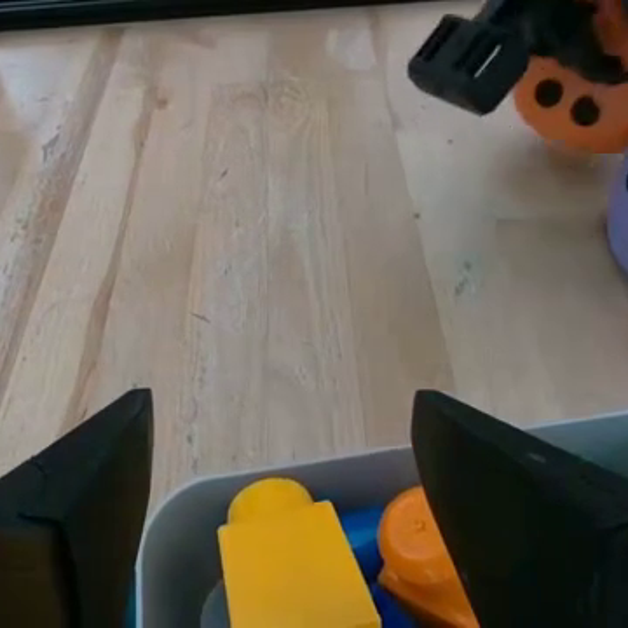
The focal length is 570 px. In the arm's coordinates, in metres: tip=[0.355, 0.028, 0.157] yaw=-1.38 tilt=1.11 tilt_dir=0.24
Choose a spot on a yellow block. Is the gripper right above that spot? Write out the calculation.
Yellow block: pixel (279, 541)
Spot straight below the gripper: (293, 519)
Gap right in the image ≈ -0.004 m
Gap up in the image ≈ -0.005 m
Image right, in the arm's axes = (cos(yaw), sin(yaw)) = (cos(-1.38), sin(-1.38)) = (0.190, -0.982)
Image up, in the arm's axes = (-sin(yaw), cos(yaw)) = (0.982, 0.190)
Move = gap right * image right + gap up * image up = -0.004 * (0.190, -0.982) + (-0.005) * (0.982, 0.190) = (-0.006, 0.003) m
Target = tip + move = (0.355, 0.028) + (-0.006, 0.003) = (0.349, 0.031) m
Distance to move = sqrt((-0.006)^2 + 0.003^2) = 0.007 m
Lined up (within 0.02 m)? 0.007 < 0.02, so yes
